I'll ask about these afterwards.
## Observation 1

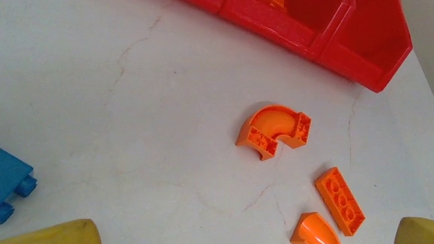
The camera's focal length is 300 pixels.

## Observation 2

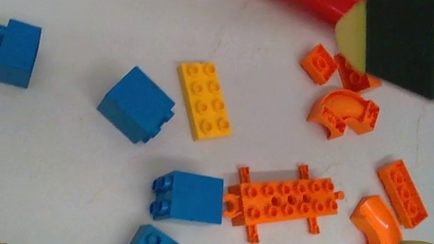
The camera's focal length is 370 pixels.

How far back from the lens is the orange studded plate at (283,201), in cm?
Approx. 29.7 centimetres
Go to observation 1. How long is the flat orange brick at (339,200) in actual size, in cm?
Approx. 6.6 centimetres
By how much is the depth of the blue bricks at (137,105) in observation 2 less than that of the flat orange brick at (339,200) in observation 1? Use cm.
5.1 centimetres
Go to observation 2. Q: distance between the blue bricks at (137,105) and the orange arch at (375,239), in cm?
Approx. 25.0 centimetres
